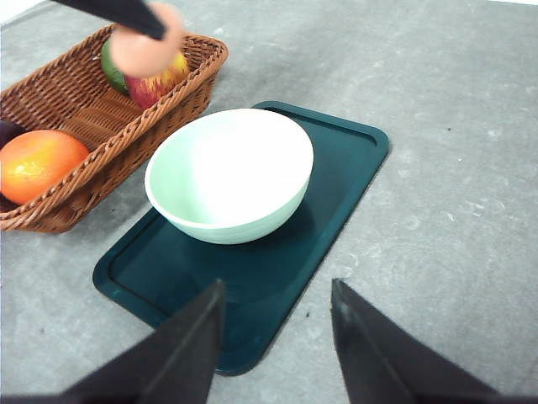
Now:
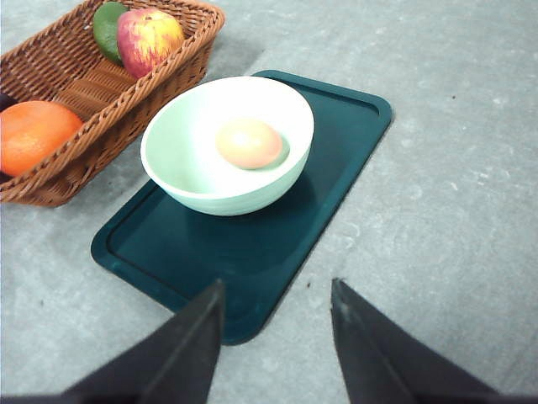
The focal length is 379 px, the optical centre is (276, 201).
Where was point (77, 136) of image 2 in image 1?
[83, 165]
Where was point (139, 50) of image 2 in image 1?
[146, 81]
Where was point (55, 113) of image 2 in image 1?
[63, 142]
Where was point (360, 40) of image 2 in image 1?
[358, 73]
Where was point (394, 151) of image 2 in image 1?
[392, 181]
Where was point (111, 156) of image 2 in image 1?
[115, 184]
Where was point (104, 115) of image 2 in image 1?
[110, 145]
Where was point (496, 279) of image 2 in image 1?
[493, 311]
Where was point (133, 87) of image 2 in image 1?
[139, 118]
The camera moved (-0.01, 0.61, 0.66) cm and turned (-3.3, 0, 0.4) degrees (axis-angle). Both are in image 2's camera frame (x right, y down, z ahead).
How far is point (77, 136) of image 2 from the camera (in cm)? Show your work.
In image 1: (83, 165)
Lens distortion: small
Corrected for the turn = (83, 165) rotated by (3.3, 0, -0.4) degrees = (81, 144)
Parallax in y = 144 - 136 = 8 px, too small to triangulate
Depth ≈ 30.9 cm
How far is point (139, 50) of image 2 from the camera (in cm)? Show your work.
In image 1: (146, 81)
Lens distortion: small
Corrected for the turn = (146, 81) rotated by (3.3, 0, -0.4) degrees = (142, 57)
Parallax in y = 57 - 50 = 7 px, too small to triangulate
Depth ≈ 37.8 cm
